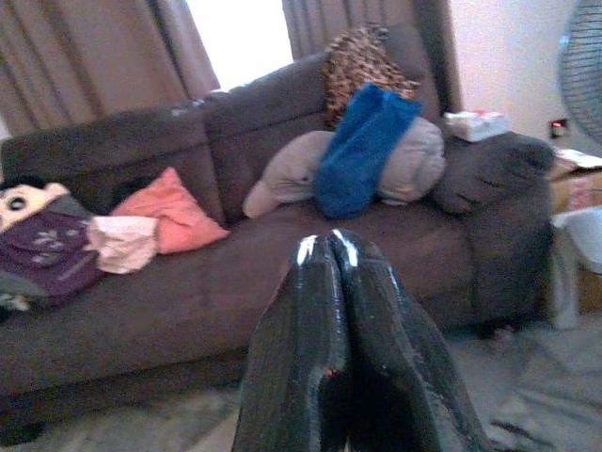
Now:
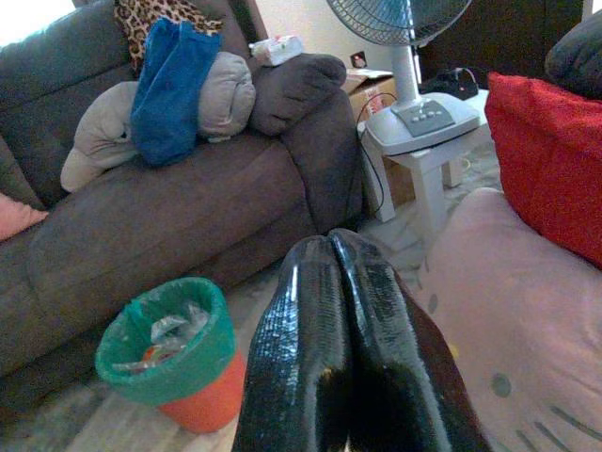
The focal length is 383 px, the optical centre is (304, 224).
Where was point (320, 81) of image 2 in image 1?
[521, 169]
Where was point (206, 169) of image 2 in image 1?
[377, 232]
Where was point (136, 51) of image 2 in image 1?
[333, 103]
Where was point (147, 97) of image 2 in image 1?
[338, 155]
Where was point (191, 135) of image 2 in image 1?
[369, 195]
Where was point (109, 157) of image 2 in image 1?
[288, 194]
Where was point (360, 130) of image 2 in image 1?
[556, 225]
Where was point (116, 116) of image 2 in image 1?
[303, 160]
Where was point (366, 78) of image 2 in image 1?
[577, 167]
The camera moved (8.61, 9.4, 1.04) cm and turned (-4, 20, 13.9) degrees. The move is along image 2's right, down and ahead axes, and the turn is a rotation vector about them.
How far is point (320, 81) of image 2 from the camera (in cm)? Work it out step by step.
In image 1: (521, 169)
Lens distortion: small
With the camera's turn undone = (521, 169) rotated by (4, -20, -13.9) degrees = (351, 119)
Parallax in y = 119 - 81 = 38 px
Pixels from centre = 119 - 224 = -105 px
Depth = (focal length * move down - pixels from centre * move ahead) / parallax = (383 * 9.4 - (-105) * 1.04) / 38 = (3600.2 - (-109.2)) / 38 = 3709.4 / 38 = 97.6 cm
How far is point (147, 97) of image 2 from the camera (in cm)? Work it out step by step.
In image 1: (338, 155)
Lens distortion: small
With the camera's turn undone = (338, 155) rotated by (4, -20, -13.9) degrees = (180, 134)
Parallax in y = 134 - 97 = 37 px
Pixels from centre = 134 - 224 = -90 px
Depth = (focal length * move down - pixels from centre * move ahead) / parallax = (383 * 9.4 - (-90) * 1.04) / 37 = (3600.2 - (-93.6)) / 37 = 3693.8 / 37 = 99.8 cm
